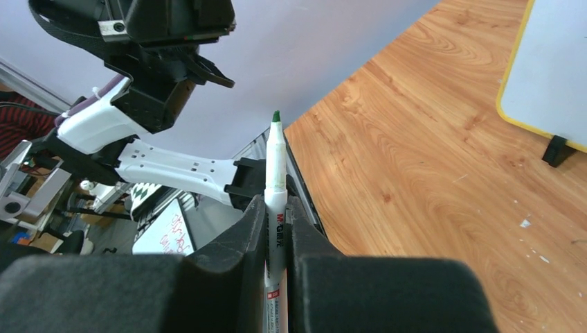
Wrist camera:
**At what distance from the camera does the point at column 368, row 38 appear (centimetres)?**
70.7cm

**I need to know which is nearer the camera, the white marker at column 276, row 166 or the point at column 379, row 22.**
the white marker at column 276, row 166

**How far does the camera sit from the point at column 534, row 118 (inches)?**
13.7in

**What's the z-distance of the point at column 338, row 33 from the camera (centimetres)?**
68.5cm

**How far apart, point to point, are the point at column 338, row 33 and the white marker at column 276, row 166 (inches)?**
25.6in

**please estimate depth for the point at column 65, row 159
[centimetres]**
43.9cm

